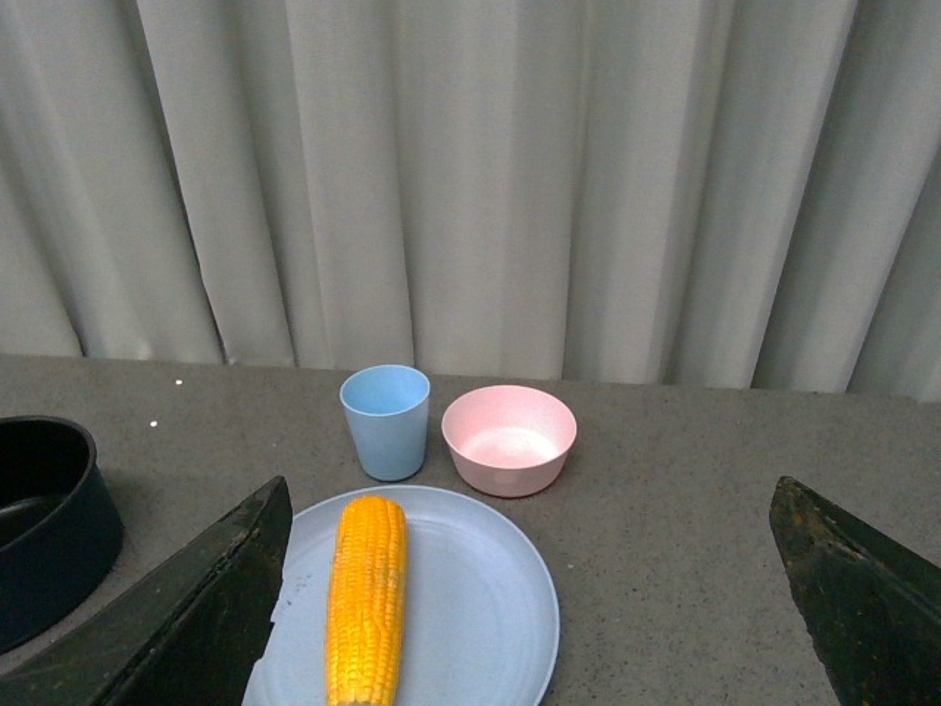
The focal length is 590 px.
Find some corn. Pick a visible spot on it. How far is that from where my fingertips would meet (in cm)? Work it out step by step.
Where the fingertips would meet: pixel (517, 491), depth ≈ 10.0 cm
Corn: pixel (369, 596), depth ≈ 36.5 cm
Forward = object depth - fingertip depth = 36.5 - 10.0 = 26.5 cm
Right of the fingertips ≈ -7.1 cm
Down from the fingertips ≈ 12.5 cm
Total distance = sqrt(forward^2 + right^2 + down^2) = sqrt(26.5^2 + (-7.1)^2 + 12.5^2) = 30.1 cm
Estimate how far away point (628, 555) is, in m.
0.451
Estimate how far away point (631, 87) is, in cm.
52.2
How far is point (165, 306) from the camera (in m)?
0.662
